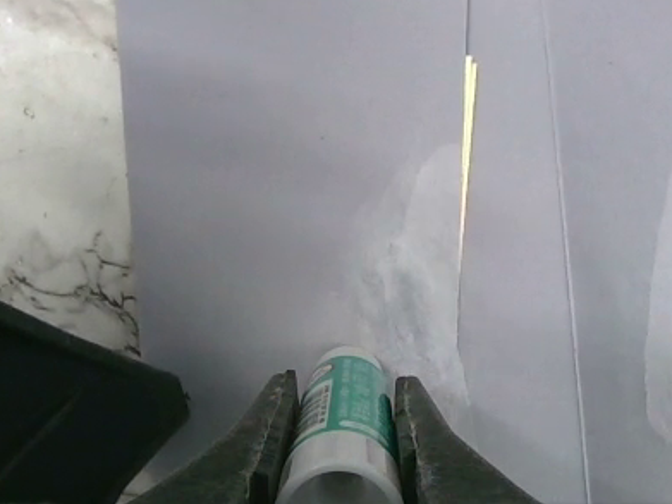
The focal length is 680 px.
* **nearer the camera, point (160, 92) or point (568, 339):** point (568, 339)
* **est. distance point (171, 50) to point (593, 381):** 5.4 inches
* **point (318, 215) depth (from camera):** 6.9 inches
